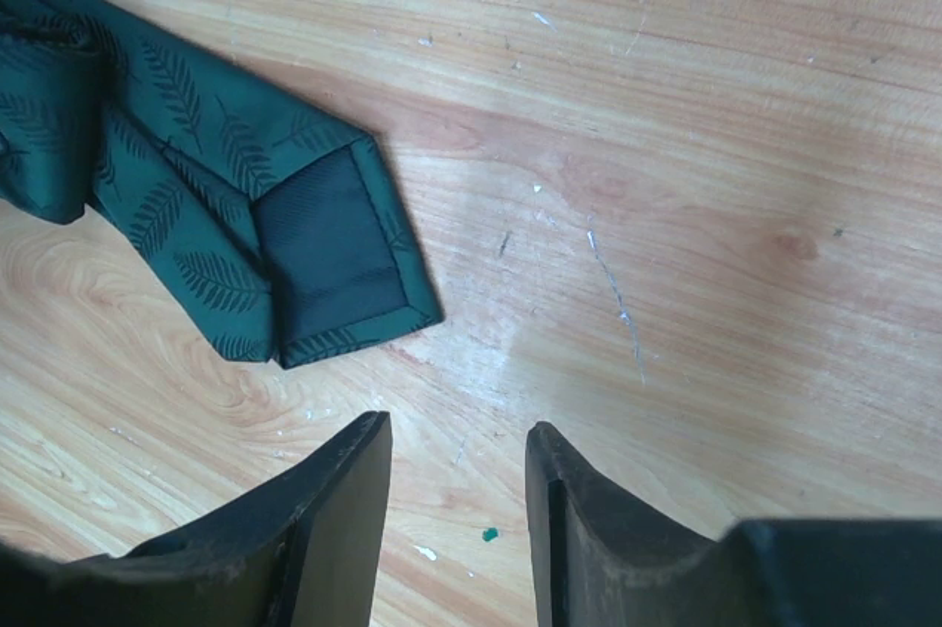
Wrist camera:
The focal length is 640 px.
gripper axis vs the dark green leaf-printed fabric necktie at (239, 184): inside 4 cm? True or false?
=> false
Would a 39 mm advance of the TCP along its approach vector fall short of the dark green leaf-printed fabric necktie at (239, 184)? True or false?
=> true
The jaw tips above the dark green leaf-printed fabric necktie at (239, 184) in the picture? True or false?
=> false
